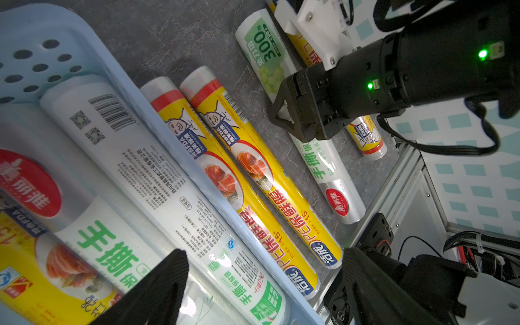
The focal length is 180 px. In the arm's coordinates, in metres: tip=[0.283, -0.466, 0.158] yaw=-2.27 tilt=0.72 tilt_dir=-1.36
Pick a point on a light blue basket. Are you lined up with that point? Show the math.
Light blue basket: pixel (47, 38)
Going straight down, the gripper lands at: (215, 219)
Gap right in the image: about -0.108 m
Gap up in the image: about 0.117 m
Image right, in the arm's axes = (cos(yaw), sin(yaw)) = (cos(-2.27), sin(-2.27)) = (-0.644, -0.765)
Image up, in the arm's axes = (-sin(yaw), cos(yaw)) = (0.765, -0.644)
Move = gap right * image right + gap up * image up = -0.108 * (-0.644, -0.765) + 0.117 * (0.765, -0.644) = (0.159, 0.007) m
New position = tip + move = (0.283, -0.466) + (0.159, 0.007) = (0.442, -0.459) m
Length of the move = sqrt(0.159^2 + 0.007^2) = 0.159 m
Lined up (within 0.02 m)? 0.159 >= 0.02, so no
